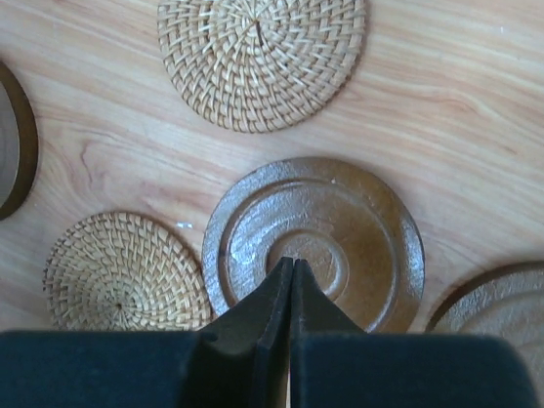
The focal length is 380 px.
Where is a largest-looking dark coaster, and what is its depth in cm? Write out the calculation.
Position in the image: (322, 211)
Opposite edges: (207, 229), (421, 252)
Span in the image = sqrt((421 - 207)^2 + (252 - 229)^2) = 215 px
Real span ≈ 10.6 cm
Depth = focal length * real span / span in the image = 380 * 10.6 / 215 = 18.7 cm
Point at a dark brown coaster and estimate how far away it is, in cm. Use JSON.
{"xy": [18, 129], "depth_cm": 20.4}
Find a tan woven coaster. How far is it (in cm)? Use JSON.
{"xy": [257, 60], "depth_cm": 18.1}
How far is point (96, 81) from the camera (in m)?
0.200
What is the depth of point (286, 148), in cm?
18.6
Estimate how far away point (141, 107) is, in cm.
19.7
